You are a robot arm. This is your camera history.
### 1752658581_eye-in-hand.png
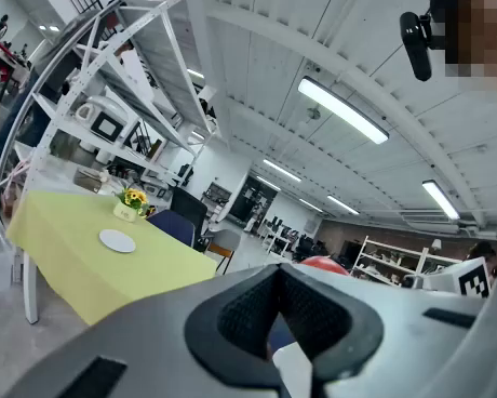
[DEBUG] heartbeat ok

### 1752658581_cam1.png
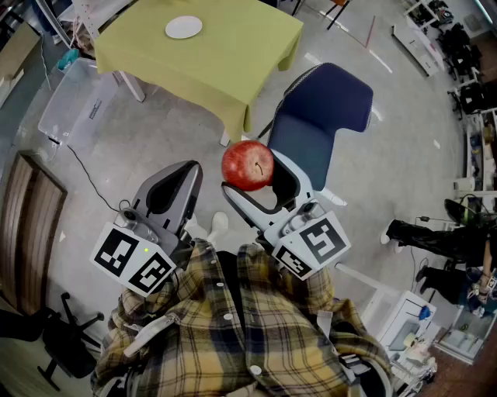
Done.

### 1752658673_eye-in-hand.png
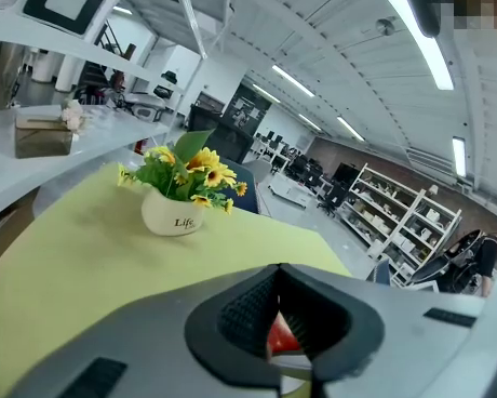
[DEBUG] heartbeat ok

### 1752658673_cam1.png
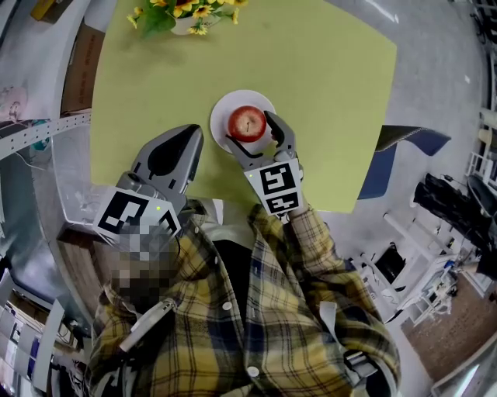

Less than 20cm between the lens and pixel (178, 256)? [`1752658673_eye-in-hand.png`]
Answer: no
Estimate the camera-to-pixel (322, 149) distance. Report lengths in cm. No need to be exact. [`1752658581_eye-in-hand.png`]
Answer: 306cm
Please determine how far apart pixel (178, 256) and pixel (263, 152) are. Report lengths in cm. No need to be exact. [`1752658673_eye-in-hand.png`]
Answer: 467cm
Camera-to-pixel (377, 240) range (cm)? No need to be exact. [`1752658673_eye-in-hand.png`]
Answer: 309cm
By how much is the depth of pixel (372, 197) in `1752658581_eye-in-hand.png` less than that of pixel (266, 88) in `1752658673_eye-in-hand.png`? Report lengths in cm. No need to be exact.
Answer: 69cm
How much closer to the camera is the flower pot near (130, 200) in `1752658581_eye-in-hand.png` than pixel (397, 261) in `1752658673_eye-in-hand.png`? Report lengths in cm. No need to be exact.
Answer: 189cm
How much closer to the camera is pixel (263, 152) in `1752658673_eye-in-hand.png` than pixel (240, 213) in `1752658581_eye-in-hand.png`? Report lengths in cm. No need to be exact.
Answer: 84cm
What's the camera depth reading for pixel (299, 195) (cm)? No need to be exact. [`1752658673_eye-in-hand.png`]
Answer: 361cm
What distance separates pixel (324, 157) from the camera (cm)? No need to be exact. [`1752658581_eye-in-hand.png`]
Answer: 311cm
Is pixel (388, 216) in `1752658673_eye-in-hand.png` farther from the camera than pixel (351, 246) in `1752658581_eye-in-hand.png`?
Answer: no
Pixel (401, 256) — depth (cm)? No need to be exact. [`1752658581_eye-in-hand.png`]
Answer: 281cm
